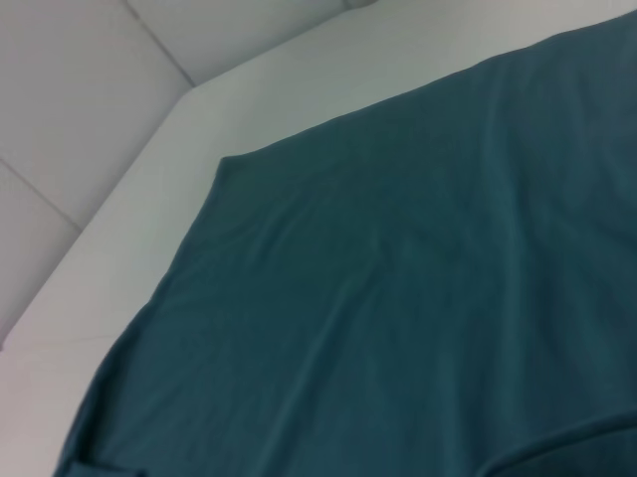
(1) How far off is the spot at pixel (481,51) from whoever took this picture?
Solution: The depth is 60.8 cm.
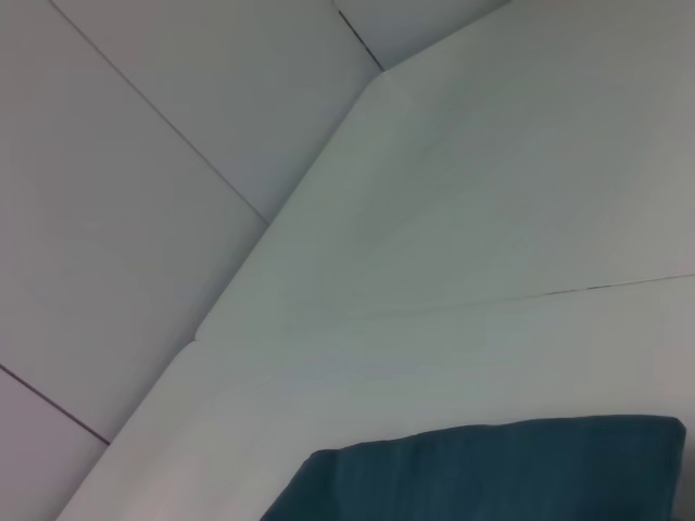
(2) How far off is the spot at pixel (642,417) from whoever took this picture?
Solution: The depth is 33.8 cm.
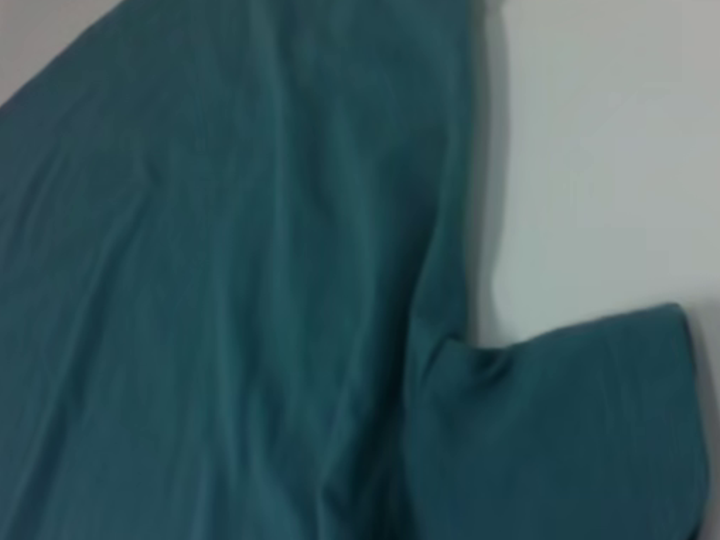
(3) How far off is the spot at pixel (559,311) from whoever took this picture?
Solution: The depth is 25.3 cm.
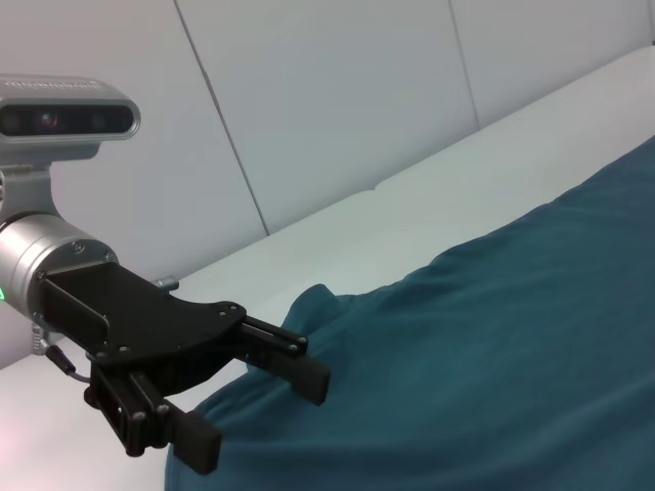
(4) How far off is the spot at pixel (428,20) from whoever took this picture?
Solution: The depth is 91.8 cm.
